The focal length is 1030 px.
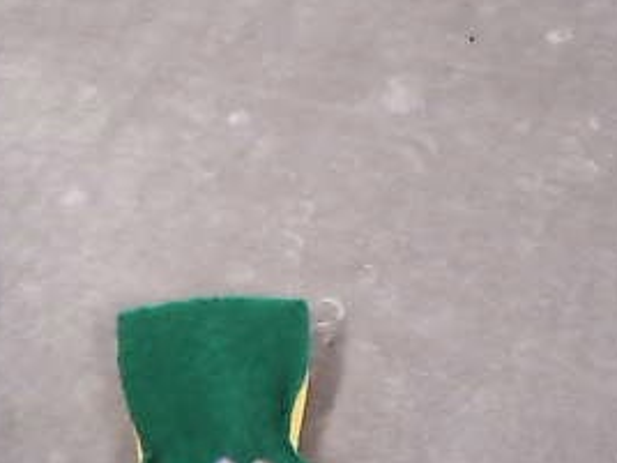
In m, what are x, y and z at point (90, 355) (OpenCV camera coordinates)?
(-0.083, 0.047, 0.388)

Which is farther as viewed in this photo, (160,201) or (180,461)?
(160,201)

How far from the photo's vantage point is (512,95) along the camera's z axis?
487 mm

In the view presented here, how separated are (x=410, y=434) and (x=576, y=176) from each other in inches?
5.89

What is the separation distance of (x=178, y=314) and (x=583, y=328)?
153 mm

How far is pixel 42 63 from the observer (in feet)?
1.69

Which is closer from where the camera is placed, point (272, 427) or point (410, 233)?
point (272, 427)

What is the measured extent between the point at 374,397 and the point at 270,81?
18.7 cm

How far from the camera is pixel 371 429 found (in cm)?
36.4

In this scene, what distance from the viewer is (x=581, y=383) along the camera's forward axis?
1.232 feet

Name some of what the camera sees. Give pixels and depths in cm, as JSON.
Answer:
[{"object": "sponge", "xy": [215, 401], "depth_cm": 33.0}]

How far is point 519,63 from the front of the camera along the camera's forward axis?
504 mm

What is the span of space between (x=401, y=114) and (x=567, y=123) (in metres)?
0.07

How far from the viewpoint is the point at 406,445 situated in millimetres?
359

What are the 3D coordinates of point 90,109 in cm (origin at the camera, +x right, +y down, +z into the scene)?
(-10.3, -5.8, 49.0)

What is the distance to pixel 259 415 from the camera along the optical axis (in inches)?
13.00

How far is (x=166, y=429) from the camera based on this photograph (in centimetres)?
32.7

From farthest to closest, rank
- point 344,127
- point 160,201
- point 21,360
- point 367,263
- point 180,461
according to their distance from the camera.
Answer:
1. point 344,127
2. point 160,201
3. point 367,263
4. point 21,360
5. point 180,461
